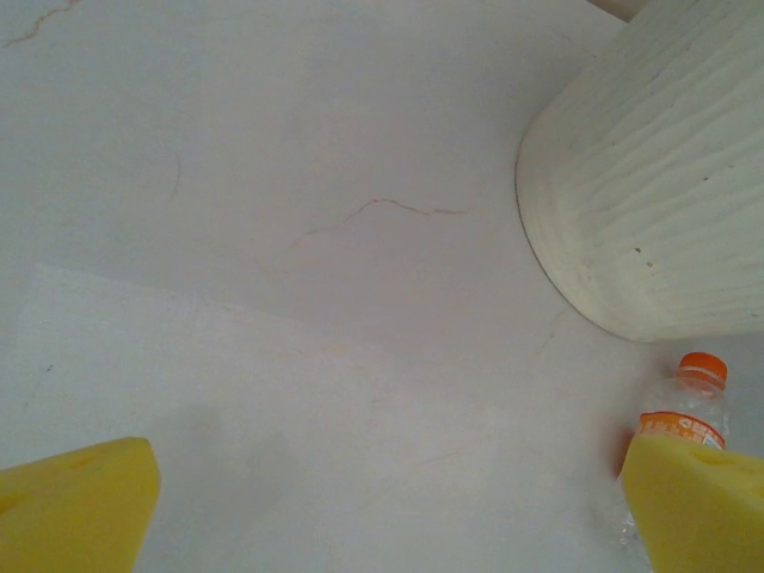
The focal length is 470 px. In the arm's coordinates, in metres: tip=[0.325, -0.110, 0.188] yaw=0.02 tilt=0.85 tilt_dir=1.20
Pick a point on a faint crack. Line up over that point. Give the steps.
Faint crack: at (30, 35)
Going straight down, the gripper lands at: (259, 450)
Error right in the picture ≈ -0.141 m
Error up in the picture ≈ 0.219 m
Picture right, in the arm's axes = (cos(yaw), sin(yaw)) = (cos(0.02), sin(0.02)) = (1.000, 0.020)
Picture up, in the arm's axes = (-sin(yaw), cos(yaw)) = (-0.020, 1.000)
Move = error right × picture right + error up × picture up = -0.141 × (1.000, 0.020) + 0.219 × (-0.020, 1.000) = (-0.145, 0.216) m
New position = tip + move = (0.325, -0.110) + (-0.145, 0.216) = (0.180, 0.106) m
Length of the move = √((-0.145)² + 0.216²) = 0.260 m
Lined up to begin with (within 0.02 m)? 0.260 ≥ 0.02, so no
